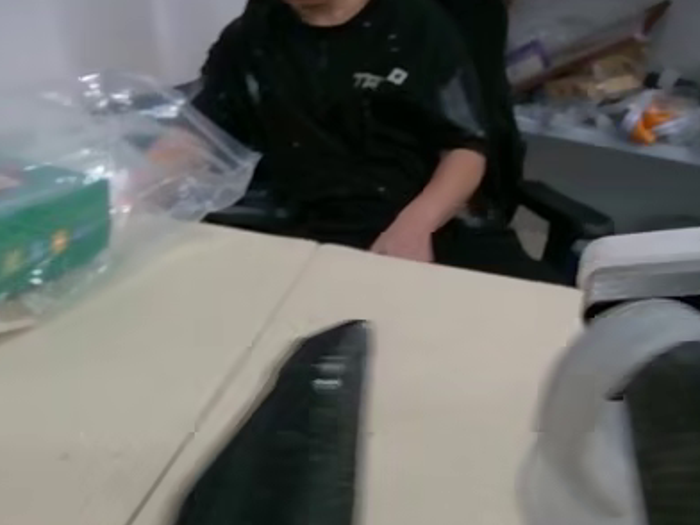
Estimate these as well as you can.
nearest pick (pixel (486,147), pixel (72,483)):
Pixel (72,483)
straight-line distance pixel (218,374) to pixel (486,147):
77.3 cm
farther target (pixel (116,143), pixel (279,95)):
Pixel (279,95)
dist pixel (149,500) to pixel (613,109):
136.5 cm
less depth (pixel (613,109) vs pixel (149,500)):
Pixel (149,500)
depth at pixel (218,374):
48.6 cm
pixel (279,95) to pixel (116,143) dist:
57.9 cm
